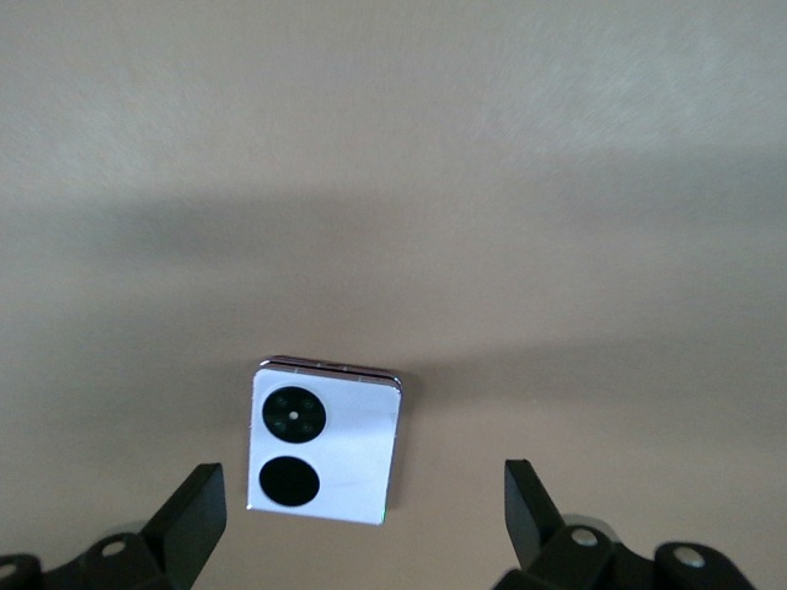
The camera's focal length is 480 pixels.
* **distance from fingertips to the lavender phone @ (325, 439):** 78 mm
